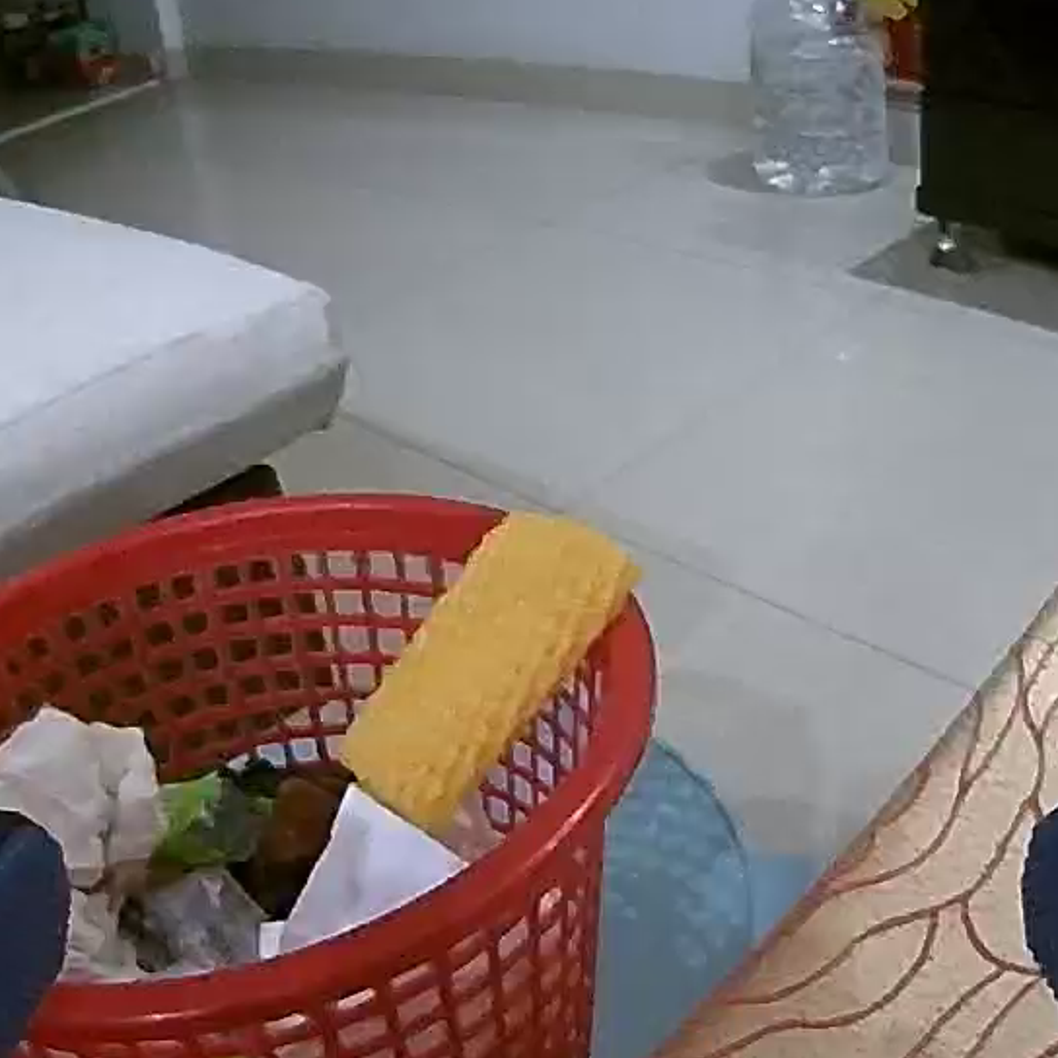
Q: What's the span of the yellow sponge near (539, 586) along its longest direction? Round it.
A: 8 cm
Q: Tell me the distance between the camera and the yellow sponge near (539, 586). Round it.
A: 28 cm
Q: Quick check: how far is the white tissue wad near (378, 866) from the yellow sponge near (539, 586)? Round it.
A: 7 cm
